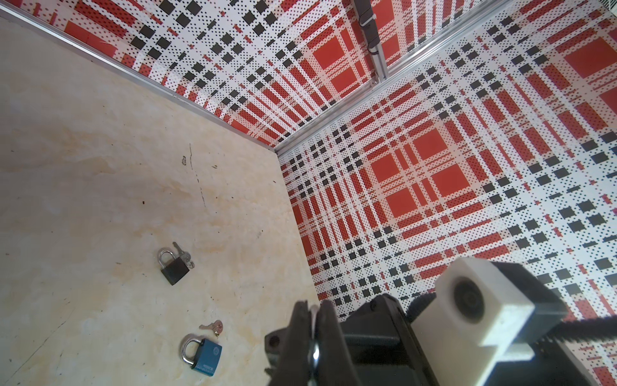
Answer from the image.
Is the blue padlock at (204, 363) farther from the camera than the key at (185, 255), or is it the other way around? The key
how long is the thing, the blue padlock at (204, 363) 58 mm
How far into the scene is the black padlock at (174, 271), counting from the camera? 343 mm
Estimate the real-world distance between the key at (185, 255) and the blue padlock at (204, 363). 158 mm
